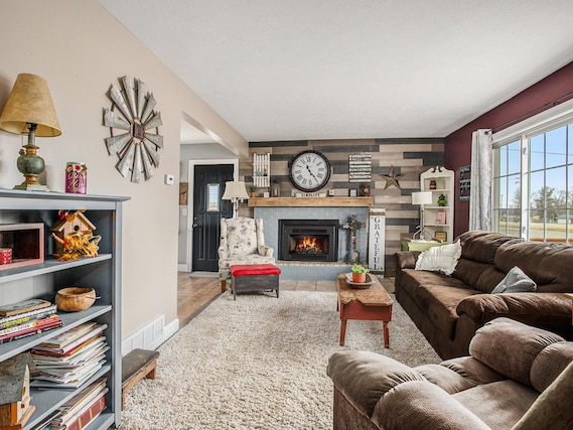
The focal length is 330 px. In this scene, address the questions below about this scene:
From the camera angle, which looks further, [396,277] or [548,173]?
[396,277]

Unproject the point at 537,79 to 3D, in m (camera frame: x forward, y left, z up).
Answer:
(3.30, -2.47, 1.34)

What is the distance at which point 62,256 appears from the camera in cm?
152

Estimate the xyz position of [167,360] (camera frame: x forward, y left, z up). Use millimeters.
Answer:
(2494, 924, -1125)

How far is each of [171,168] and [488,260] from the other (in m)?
3.25

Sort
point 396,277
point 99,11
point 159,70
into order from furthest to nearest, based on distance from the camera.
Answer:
point 396,277, point 159,70, point 99,11

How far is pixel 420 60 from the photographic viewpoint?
2908 mm

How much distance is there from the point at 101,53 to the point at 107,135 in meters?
0.52

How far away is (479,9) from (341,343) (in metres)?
2.64

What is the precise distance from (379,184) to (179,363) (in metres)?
4.61

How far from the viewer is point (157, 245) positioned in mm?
2856

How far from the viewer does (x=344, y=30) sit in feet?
7.94

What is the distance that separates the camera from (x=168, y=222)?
3062 mm

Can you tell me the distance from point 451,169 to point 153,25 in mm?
4956

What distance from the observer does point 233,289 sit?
4.16m

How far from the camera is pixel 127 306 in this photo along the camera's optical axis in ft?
7.84

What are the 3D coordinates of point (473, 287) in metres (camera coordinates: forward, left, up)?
(3.22, -1.81, -0.70)

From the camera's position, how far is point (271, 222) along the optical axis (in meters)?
5.97

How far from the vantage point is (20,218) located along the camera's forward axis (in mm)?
1545

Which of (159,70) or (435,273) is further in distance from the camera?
(435,273)

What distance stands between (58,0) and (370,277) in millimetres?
3296

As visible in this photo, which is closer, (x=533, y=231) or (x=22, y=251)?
(x=22, y=251)

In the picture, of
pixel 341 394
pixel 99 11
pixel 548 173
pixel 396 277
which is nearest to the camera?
pixel 341 394
